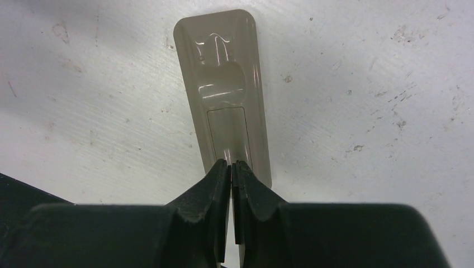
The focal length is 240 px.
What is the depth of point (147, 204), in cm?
21.9
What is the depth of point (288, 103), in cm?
17.3
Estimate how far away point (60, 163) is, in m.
0.205
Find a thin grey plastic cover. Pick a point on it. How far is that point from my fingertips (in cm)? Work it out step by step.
Where the fingertips would meet: pixel (230, 163), depth ≈ 14.9 cm
Thin grey plastic cover: pixel (216, 36), depth ≈ 13.6 cm
Forward = object depth - fingertip depth = 13.6 - 14.9 = -1.3 cm
Right of the fingertips ≈ -0.7 cm
Down from the fingertips ≈ -7.3 cm
Straight-line distance = √(forward² + right² + down²) = √((-1.3)² + (-0.7)² + (-7.3)²) = 7.4 cm
